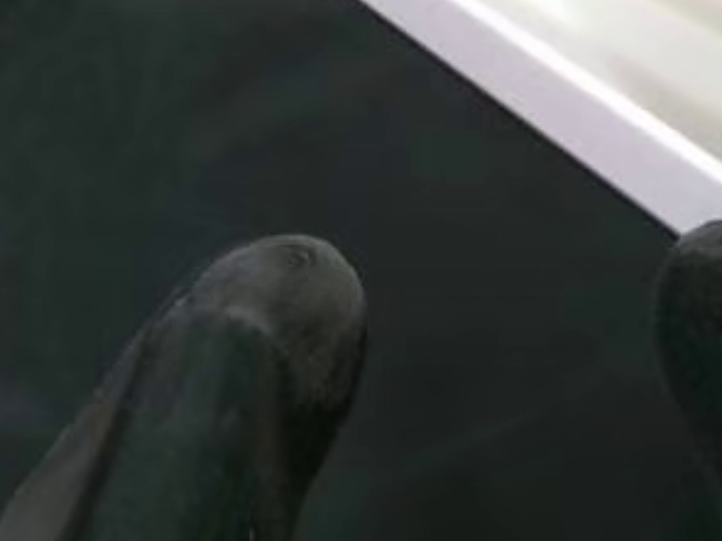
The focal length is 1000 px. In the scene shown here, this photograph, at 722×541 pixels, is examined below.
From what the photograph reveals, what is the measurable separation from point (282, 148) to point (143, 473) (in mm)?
197

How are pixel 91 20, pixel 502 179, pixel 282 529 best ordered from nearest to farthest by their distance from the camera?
pixel 282 529, pixel 502 179, pixel 91 20

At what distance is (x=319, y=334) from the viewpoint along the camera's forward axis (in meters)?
0.085

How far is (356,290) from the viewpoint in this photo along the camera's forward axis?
0.096 meters

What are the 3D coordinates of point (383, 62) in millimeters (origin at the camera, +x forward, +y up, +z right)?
(256, 54, 6)

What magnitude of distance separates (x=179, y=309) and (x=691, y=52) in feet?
0.534

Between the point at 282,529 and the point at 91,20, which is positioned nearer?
the point at 282,529

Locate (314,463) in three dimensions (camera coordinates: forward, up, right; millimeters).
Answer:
(87, -16, -4)

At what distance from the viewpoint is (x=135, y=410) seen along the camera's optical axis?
68 millimetres

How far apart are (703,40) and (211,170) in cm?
12.7

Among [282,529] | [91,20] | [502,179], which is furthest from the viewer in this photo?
[91,20]

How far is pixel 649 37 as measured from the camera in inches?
8.60

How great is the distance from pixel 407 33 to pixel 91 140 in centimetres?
10.4

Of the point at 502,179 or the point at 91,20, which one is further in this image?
the point at 91,20

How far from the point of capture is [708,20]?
209 millimetres

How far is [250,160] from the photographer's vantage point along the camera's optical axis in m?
0.258

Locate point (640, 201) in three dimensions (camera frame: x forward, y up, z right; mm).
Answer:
(185, 13, 52)

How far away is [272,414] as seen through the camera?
7.2cm

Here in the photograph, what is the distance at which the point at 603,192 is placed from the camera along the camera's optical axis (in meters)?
0.195

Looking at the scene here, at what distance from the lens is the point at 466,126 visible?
228 millimetres

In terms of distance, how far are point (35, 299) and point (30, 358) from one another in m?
0.019

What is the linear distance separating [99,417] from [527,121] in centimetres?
16.0
